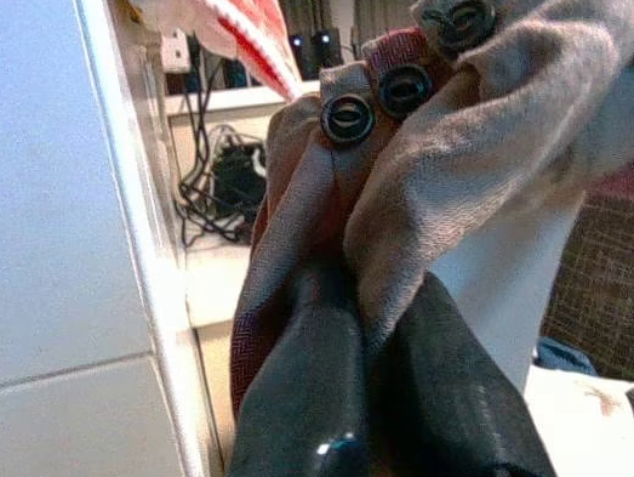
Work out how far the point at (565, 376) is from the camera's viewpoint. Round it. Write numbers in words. forty-two centimetres
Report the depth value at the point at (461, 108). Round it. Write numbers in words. eight centimetres
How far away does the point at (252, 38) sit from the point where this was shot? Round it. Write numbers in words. thirty-six centimetres
